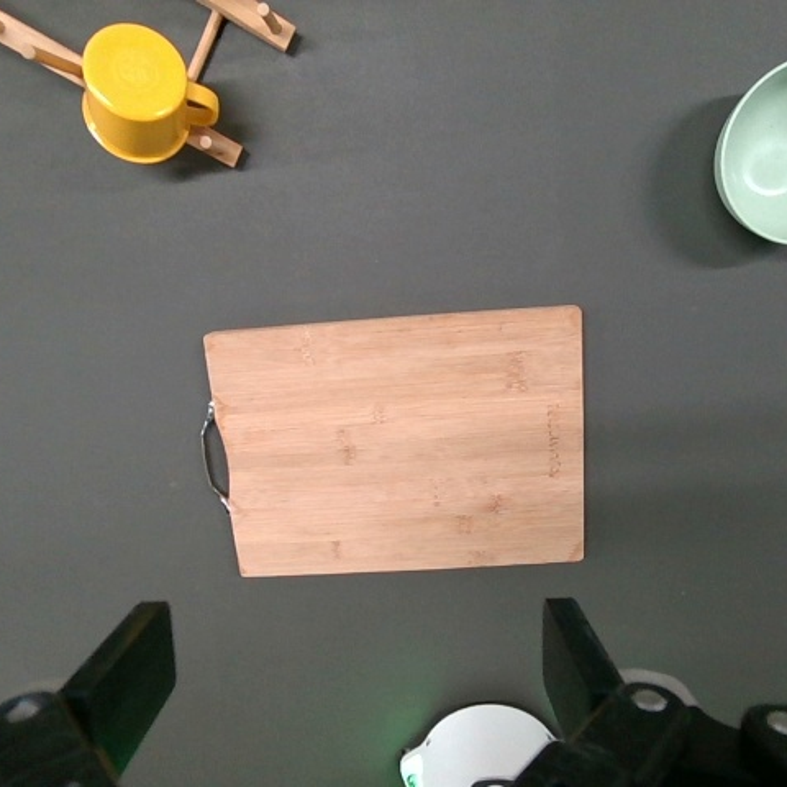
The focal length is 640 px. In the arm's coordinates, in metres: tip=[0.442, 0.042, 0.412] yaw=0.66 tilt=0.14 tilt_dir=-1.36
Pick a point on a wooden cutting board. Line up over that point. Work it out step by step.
Wooden cutting board: pixel (397, 443)
Going straight down, the gripper lands at: (416, 372)
Error right in the picture ≈ -0.018 m
Error up in the picture ≈ -0.066 m
Picture right, in the arm's axes = (cos(yaw), sin(yaw)) = (cos(0.66), sin(0.66)) = (0.790, 0.613)
Picture up, in the arm's axes = (-sin(yaw), cos(yaw)) = (-0.613, 0.790)
Move = error right · picture right + error up · picture up = -0.018 · (0.790, 0.613) + (-0.066) · (-0.613, 0.790) = (0.026, -0.063) m
Goal = tip + move = (0.442, 0.042) + (0.026, -0.063) = (0.468, -0.021) m
Distance to move = √(0.026² + (-0.063)²) = 0.068 m
Already lined up (within 0.02 m)? 0.068 ≥ 0.02, so no
